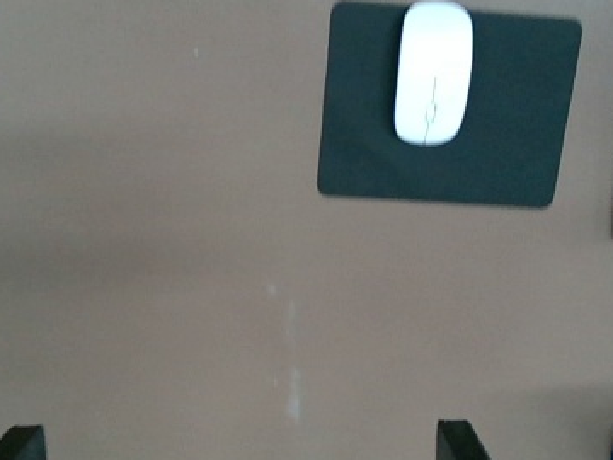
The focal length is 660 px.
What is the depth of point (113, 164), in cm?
55.0
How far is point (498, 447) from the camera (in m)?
0.64
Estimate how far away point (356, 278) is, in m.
0.59
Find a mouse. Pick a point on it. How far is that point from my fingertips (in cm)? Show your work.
Where the fingertips would meet: at (244, 434), depth ≈ 16.4 cm
Mouse: at (438, 28), depth ≈ 51.9 cm
Ahead = object depth - fingertip depth = 51.9 - 16.4 = 35.5 cm
Right of the fingertips ≈ 13.0 cm
Down from the fingertips ≈ -18.6 cm
Distance = √(ahead² + right² + down²) = √(35.5² + 13.0² + (-18.6)²) = 42.1 cm
